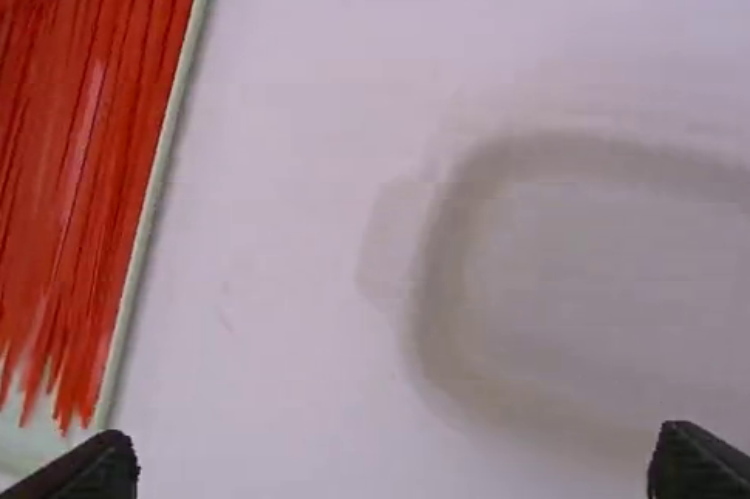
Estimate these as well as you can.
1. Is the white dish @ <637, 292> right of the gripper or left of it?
right
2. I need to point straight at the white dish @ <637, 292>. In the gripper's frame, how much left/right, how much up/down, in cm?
right by 11.3; down by 7.2
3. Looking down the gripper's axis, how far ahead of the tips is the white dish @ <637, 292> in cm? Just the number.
17.2
